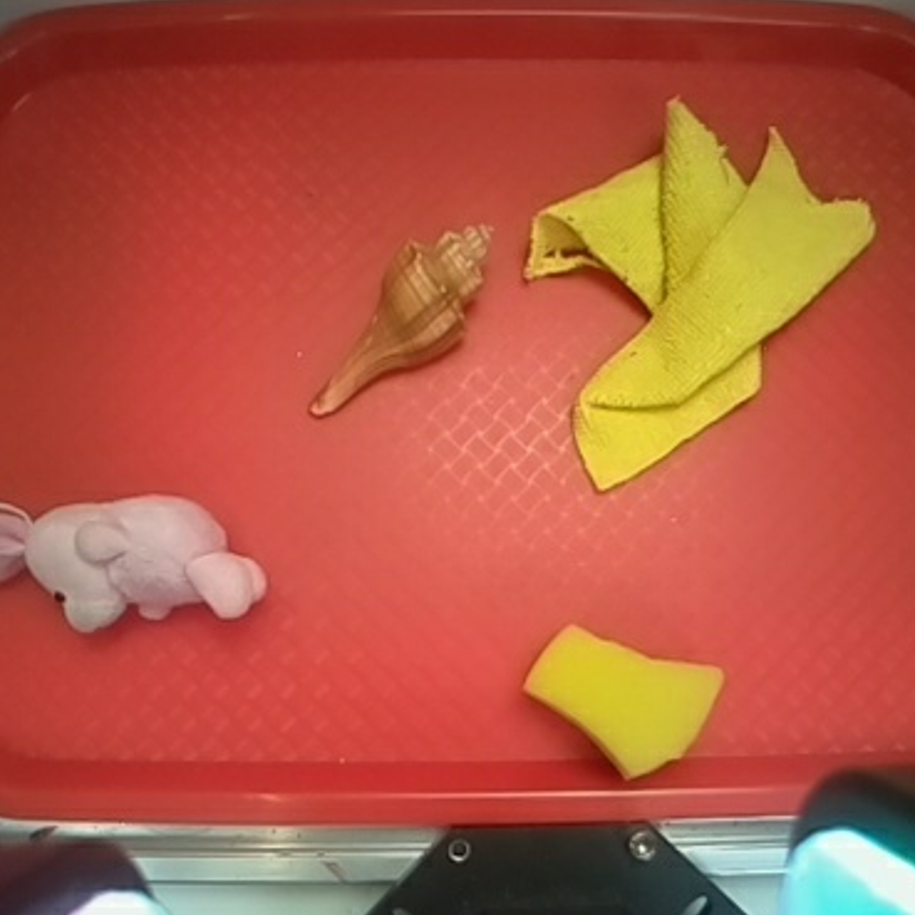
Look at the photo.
Q1. What's the actual width across the yellow sponge block seen at x=626, y=700? Roughly is fine. Don't use digits.
A1. Three centimetres

Q2. Longest side of the yellow sponge block seen at x=626, y=700 — how long? Roughly is fine. Don't use digits.
A2. Six centimetres

Q3. At what distance from the camera does the pink bunny seen at x=105, y=554 appear? Roughly is fine. Don't use digits.
A3. Twenty-five centimetres

Q4. Estimate, in the real 3D scene, the distance from the brown spiral seashell seen at x=407, y=323 to the crumpled yellow cloth seen at x=700, y=276. Roughly is fine. Don't use digits.
A4. Ten centimetres

Q5. how far is the yellow sponge block seen at x=626, y=700 from the pink bunny seen at x=105, y=554 in real life
Roughly is fine. Don't use digits.
A5. Seventeen centimetres

